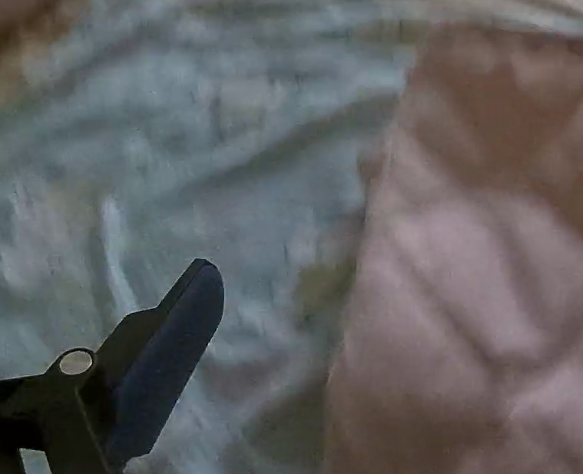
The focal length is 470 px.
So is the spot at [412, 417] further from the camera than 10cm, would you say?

Yes

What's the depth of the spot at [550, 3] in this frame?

~41.1cm

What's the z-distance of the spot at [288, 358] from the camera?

~25.4cm

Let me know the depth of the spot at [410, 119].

~33.1cm

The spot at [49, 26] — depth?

~50.7cm

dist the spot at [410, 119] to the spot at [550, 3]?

~26.3cm

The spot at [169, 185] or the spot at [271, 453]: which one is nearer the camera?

The spot at [271, 453]

